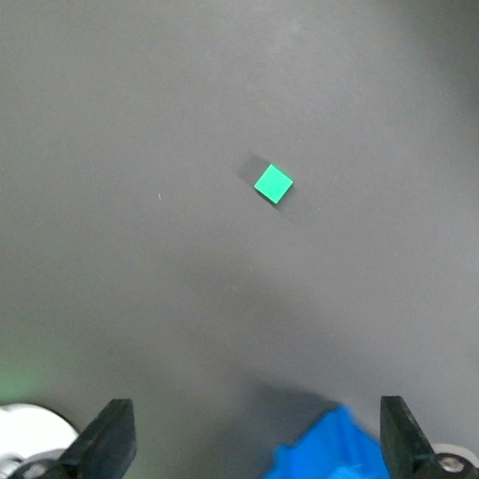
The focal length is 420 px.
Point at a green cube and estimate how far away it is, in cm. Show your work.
Position in the image: (273, 184)
Edge pixels: (262, 175), (285, 193)
Span in pixels = √((285 - 262)² + (193 - 175)²) = 29 px
True span ≈ 3.6 cm
Depth = focal length · true span / span in pixels = 420 · 3.6 / 29 = 52.1 cm
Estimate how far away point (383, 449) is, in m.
0.145
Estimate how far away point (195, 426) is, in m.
0.661
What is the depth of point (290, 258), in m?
0.583
